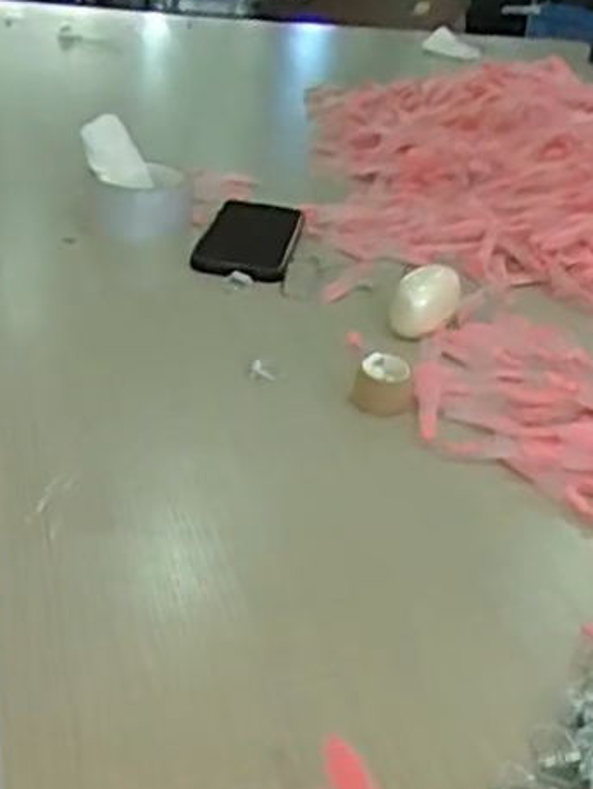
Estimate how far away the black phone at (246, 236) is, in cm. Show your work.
Edge pixels: (202, 233), (295, 248)
Actual span across the view ≈ 7.1 cm
Span in the image = √((295 - 202)² + (248 - 233)²) = 94 px
Focal length ≈ 1030 px
Distance from the camera = focal length · actual span / span in the image = 1030 · 7.1 / 94 = 77.8 cm
